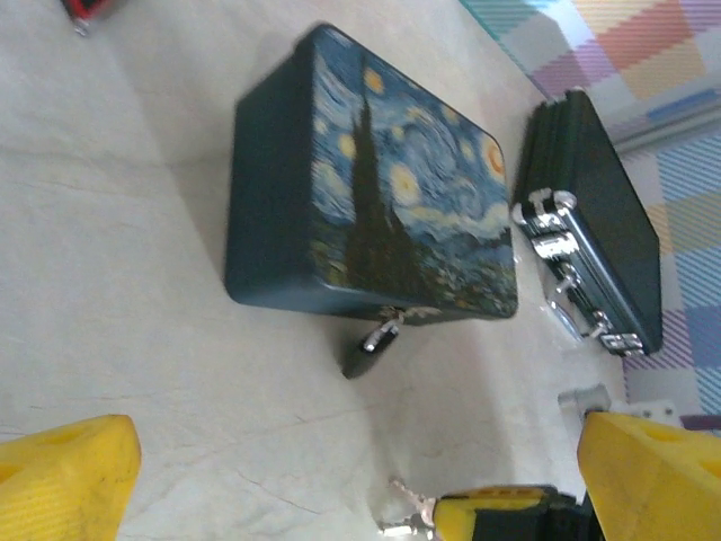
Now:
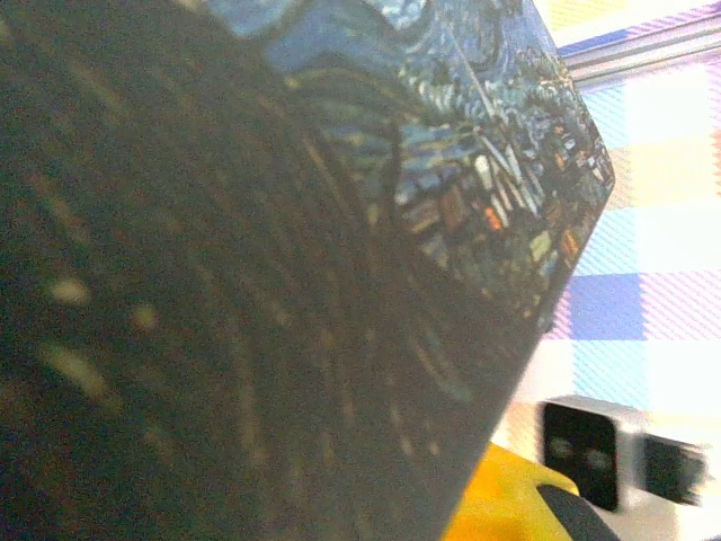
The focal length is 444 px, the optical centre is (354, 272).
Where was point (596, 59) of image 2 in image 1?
[688, 115]
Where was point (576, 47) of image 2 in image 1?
[665, 109]
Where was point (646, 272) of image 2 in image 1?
out of view
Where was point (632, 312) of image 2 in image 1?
out of view
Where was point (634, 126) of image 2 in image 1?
out of view
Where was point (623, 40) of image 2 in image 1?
[712, 96]
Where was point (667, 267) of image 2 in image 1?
out of view
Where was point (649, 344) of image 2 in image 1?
out of view
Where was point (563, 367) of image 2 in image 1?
[690, 395]
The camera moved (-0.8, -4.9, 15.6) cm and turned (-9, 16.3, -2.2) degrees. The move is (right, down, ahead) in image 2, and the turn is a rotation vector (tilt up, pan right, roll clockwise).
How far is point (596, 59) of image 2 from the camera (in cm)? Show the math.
Match in image 1: (688, 115)
Lens distortion: small
Corrected for the turn = (688, 115) rotated by (9, -16.3, 2.2) degrees = (541, 73)
Disparity in x = 541 - 596 = -55 px
Pixels from centre = 541 - 354 = 187 px
Depth = (focal length * move right - pixels from centre * move ahead) / disparity = (444 * (-0.8) - 187 * 15.6) / (-55) = (-355.2 - 2917.2) / (-55) = -3272.4 / (-55) = 59.5 cm
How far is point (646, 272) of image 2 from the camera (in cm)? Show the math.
Match in image 1: out of view, so can't triangulate
Estimated depth: about 56.8 cm
